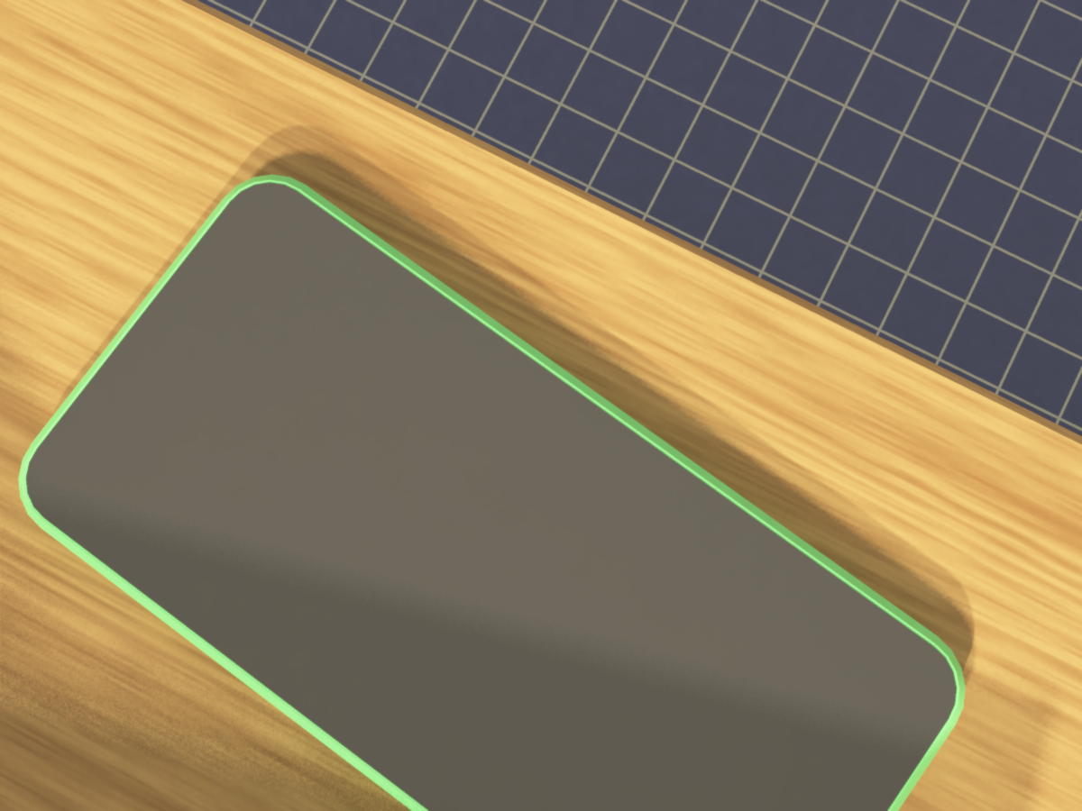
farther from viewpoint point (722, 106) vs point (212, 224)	point (722, 106)
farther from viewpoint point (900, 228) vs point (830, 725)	point (900, 228)
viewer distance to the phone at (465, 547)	20 cm
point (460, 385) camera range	21 cm
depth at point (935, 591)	21 cm
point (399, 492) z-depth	20 cm
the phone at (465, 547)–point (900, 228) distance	87 cm
